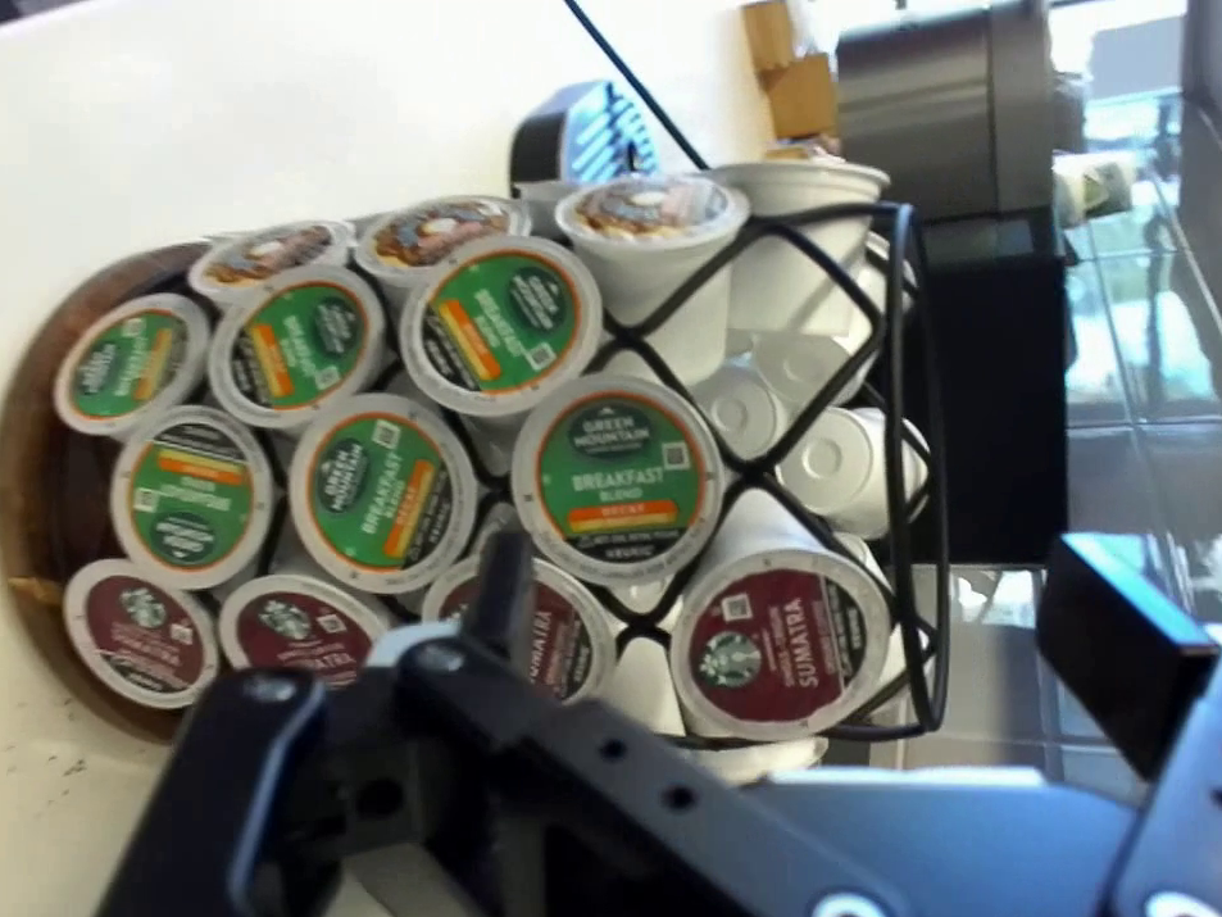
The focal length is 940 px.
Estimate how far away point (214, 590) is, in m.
0.27
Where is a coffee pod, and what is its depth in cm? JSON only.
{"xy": [132, 367], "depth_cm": 27.8}
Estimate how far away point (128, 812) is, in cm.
33.1
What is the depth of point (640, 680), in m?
0.24
